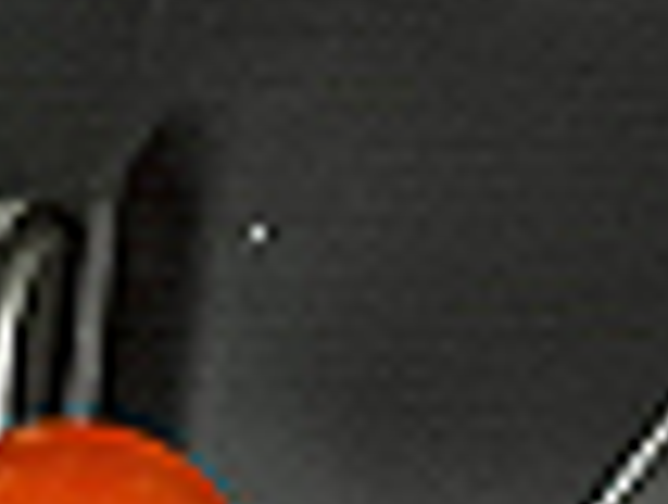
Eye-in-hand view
> Depth of the spot at pixel (195, 94) from the viewer?
Approximately 45cm
> For this photo, is the spot at pixel (81, 472) or the spot at pixel (447, 359) closer to the camera?
The spot at pixel (81, 472)
> How far off is the spot at pixel (107, 207) from whoever took this picture?
Approximately 40cm
> What's the camera depth reading for the spot at pixel (359, 409)?
Approximately 41cm
> Estimate how far from the lens the spot at pixel (510, 182) is.
Approximately 43cm
> Find the distance between the spot at pixel (371, 157) and the camera.
Approximately 44cm
> Roughly how far is the spot at pixel (447, 359) from the spot at pixel (510, 182) in the actual scene?
Approximately 7cm
